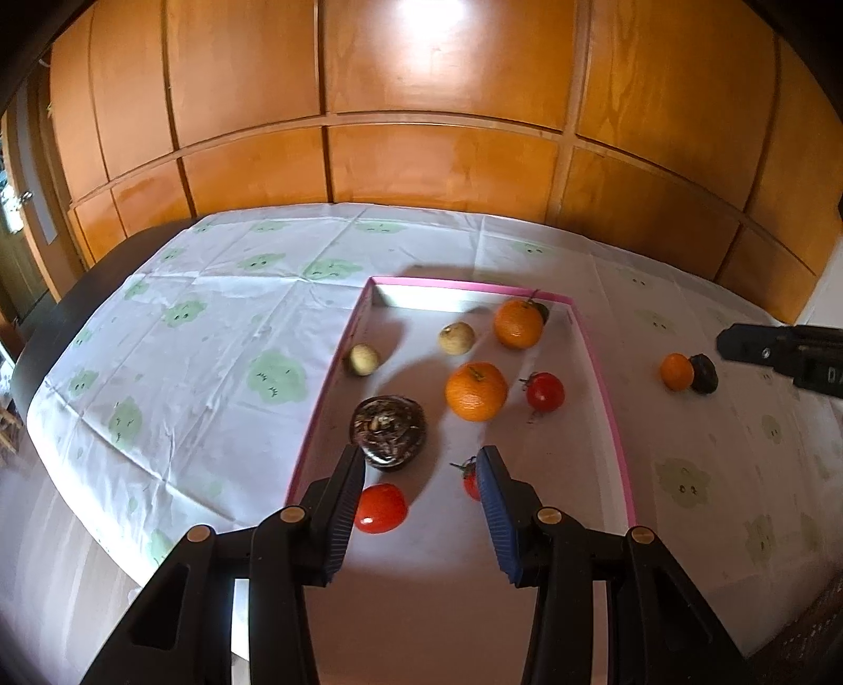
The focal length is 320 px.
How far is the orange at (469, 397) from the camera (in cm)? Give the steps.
Physical size ≈ 3.9 cm
Endpoints: (454, 413), (498, 369)
Apparent size = √((498 − 454)² + (413 − 369)²) = 62 px
Distance from the camera = focal length × physical size ÷ apparent size = 320 × 3.9 ÷ 62 = 20.1 cm
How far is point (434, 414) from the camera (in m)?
0.220
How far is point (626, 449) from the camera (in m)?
0.205
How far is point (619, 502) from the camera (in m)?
0.154
